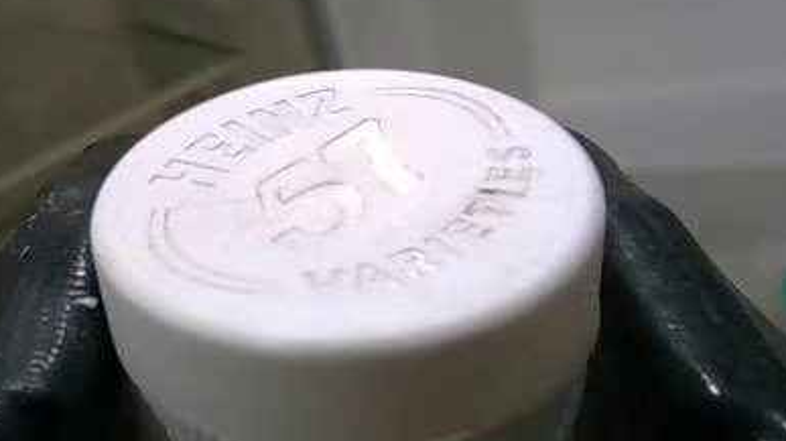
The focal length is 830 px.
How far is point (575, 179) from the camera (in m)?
0.064
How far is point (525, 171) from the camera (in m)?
0.066
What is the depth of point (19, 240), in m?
0.072
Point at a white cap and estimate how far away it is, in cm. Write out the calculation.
Pixel: (348, 259)
Edge pixels: (108, 309), (596, 309)
Apparent span = 596 - 108 = 488 px
Actual span: about 3.5 cm
Distance = focal length * actual span / apparent span = 830 * 3.5 / 488 = 6.0 cm
